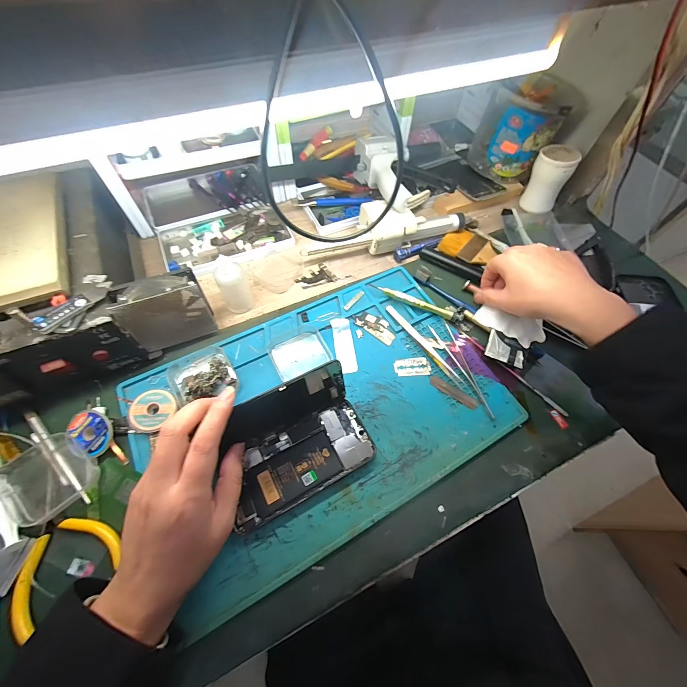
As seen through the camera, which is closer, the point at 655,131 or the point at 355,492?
the point at 355,492

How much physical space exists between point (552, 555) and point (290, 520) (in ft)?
3.48

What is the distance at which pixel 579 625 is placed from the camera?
2.808 feet

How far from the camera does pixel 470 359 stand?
36.6 centimetres

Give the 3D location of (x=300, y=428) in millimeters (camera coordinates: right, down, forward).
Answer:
(-43, 87, 318)

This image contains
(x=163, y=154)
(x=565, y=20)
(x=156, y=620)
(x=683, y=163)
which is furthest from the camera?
(x=683, y=163)

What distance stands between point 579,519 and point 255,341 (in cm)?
115.4

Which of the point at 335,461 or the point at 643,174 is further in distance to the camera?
the point at 643,174

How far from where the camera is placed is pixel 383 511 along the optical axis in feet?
0.95

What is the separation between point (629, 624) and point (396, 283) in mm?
1158

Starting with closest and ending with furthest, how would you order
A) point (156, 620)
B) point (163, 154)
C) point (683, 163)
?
point (156, 620)
point (163, 154)
point (683, 163)

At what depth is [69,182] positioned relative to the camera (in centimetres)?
35.8

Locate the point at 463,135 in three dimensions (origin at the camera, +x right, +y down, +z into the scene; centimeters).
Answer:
(23.7, -41.1, 61.7)

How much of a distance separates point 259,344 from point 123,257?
221mm

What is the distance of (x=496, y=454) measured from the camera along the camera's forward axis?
318mm

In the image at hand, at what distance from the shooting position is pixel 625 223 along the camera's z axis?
94.8 cm

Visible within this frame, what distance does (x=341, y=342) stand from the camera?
373mm

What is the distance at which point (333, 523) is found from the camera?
0.28 m

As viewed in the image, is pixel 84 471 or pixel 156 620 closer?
pixel 156 620

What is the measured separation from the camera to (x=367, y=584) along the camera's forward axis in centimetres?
26.7

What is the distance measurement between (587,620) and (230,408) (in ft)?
3.95

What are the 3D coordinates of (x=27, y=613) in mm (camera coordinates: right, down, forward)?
(-247, 211, 245)

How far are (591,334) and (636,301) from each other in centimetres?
24.8
